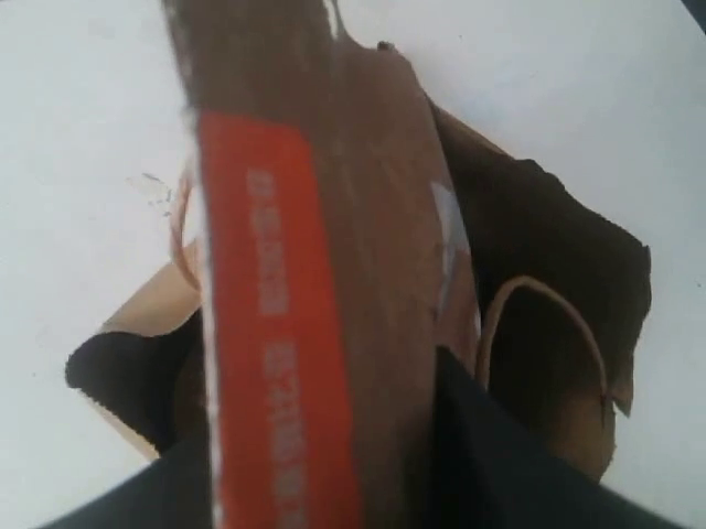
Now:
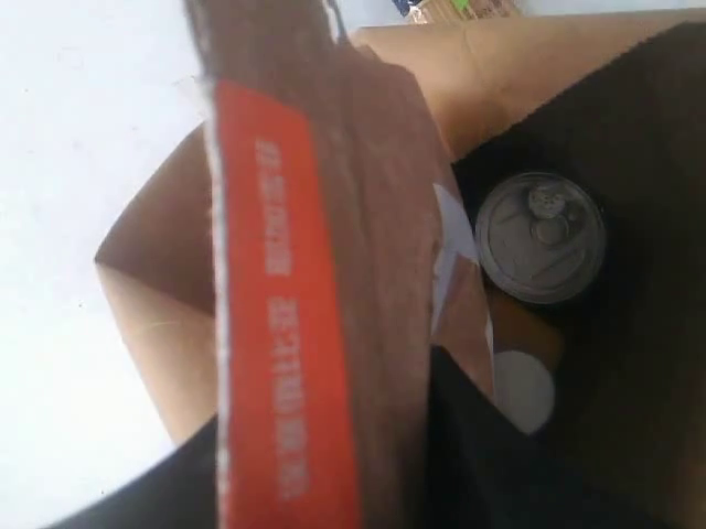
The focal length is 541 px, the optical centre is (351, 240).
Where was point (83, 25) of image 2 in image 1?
[45, 130]
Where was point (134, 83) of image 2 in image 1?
[89, 177]
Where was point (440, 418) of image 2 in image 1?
on the gripper
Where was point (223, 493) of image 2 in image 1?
on the gripper
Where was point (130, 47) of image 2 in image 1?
[87, 148]
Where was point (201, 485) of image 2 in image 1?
on the gripper
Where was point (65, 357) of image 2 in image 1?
[17, 425]
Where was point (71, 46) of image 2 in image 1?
[33, 148]
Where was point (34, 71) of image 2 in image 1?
out of view
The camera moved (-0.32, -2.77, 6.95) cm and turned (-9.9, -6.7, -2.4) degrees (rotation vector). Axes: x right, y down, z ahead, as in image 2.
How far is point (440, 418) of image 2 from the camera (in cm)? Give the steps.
Same point in image 1: it moves with the camera, so can't triangulate
Estimated depth ~ 9.1 cm
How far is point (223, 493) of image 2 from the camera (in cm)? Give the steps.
Same point in image 1: it moves with the camera, so can't triangulate
Estimated depth ~ 6.4 cm
